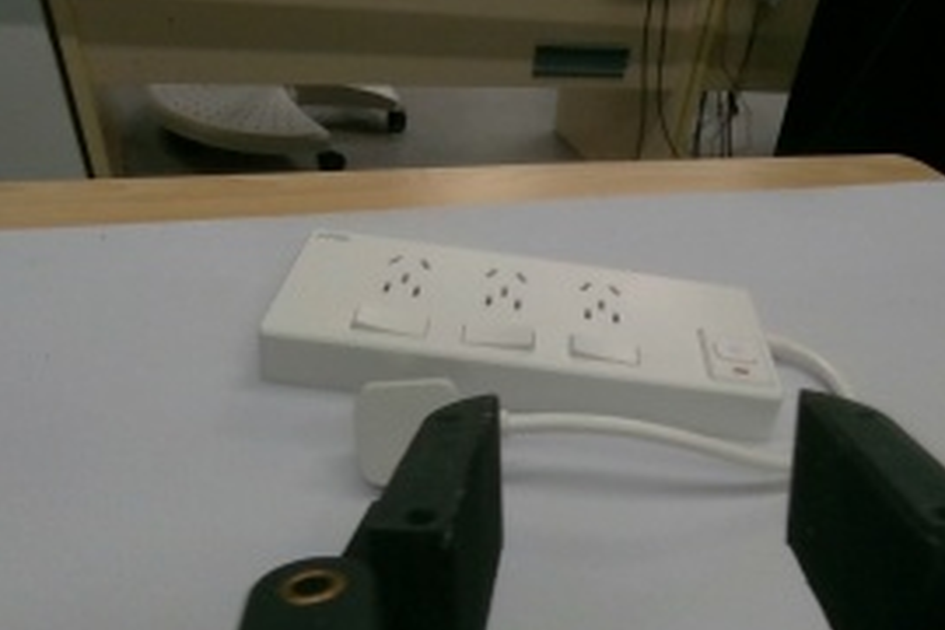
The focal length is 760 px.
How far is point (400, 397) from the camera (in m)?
0.258
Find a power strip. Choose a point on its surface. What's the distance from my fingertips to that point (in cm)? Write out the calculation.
Where the fingertips would meet: at (636, 460), depth ≈ 11.4 cm
Power strip: at (572, 337), depth ≈ 31.8 cm
Forward = object depth - fingertip depth = 31.8 - 11.4 = 20.4 cm
Right of the fingertips ≈ -0.9 cm
Down from the fingertips ≈ -3.8 cm
Distance = sqrt(forward^2 + right^2 + down^2) = sqrt(20.4^2 + (-0.9)^2 + (-3.8)^2) = 20.8 cm
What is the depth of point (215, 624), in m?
0.222
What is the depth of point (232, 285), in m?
0.352
